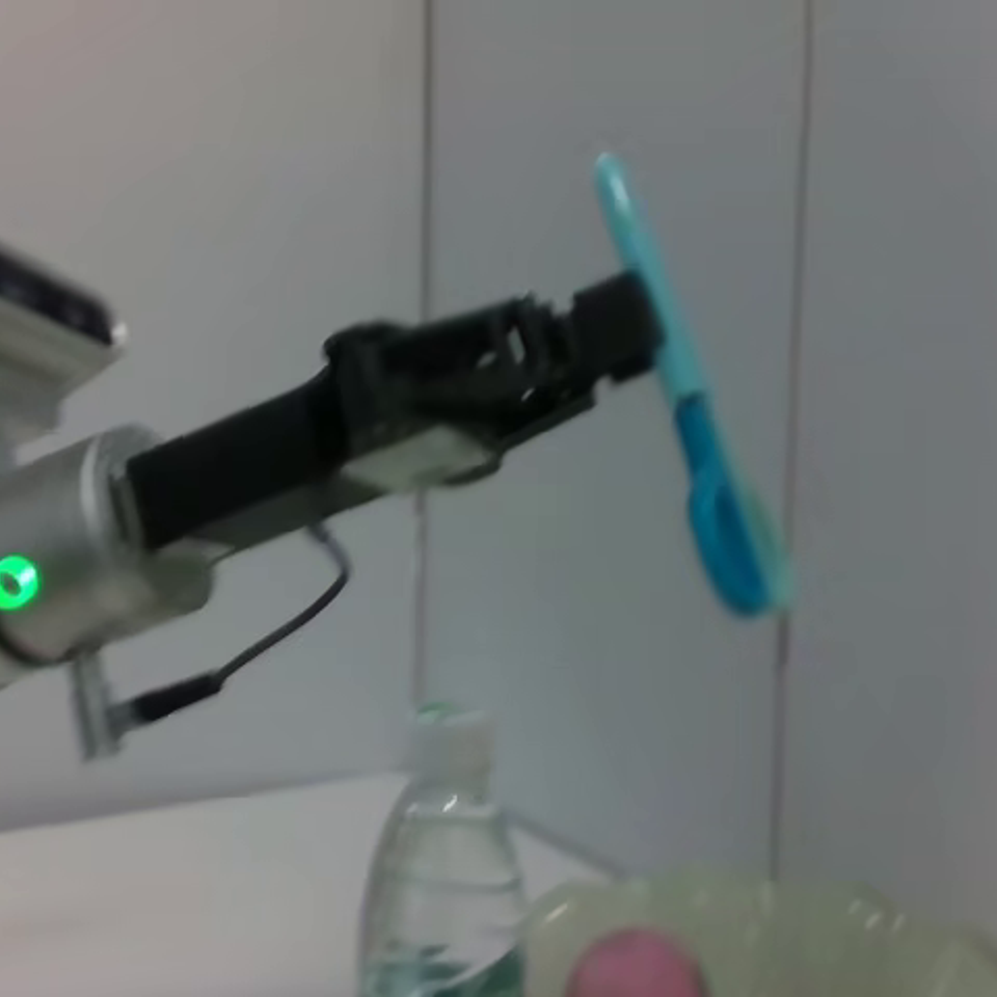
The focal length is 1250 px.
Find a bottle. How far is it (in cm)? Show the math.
Pixel: (445, 904)
Endpoints: (376, 850), (514, 850)
Size in the image = 514 - 376 = 138 px
Actual size ~ 4.8 cm
Depth = focal length * actual size / size in the image = 1250 * 4.8 / 138 = 43.5 cm
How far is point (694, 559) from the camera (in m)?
0.706
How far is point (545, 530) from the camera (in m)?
0.833
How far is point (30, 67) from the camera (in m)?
0.826
